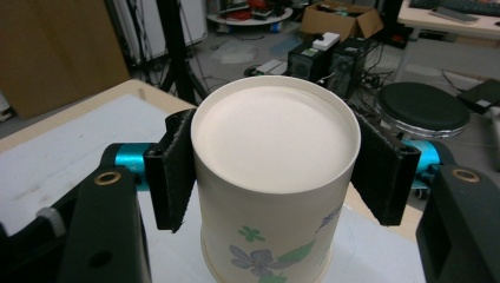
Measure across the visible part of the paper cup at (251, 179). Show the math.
Actual size: about 5.0 cm
Endpoints: (197, 179), (349, 179)
Size in pixels = 349 - 197 = 152 px
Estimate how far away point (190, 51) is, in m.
2.381
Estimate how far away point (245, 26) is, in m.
2.878
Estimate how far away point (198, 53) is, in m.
2.371
